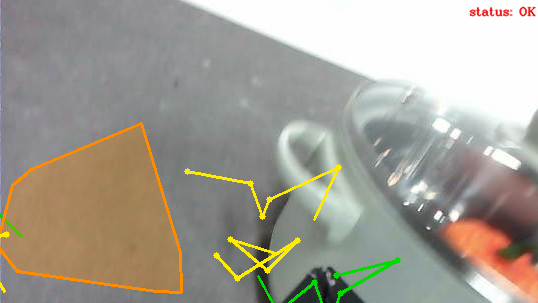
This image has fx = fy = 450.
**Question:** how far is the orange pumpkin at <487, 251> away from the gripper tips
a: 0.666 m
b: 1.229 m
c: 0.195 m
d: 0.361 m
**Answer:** c: 0.195 m

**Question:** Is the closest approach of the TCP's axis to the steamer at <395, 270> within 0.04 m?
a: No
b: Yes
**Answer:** a: No

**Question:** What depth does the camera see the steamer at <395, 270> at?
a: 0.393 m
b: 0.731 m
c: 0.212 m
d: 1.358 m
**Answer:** c: 0.212 m

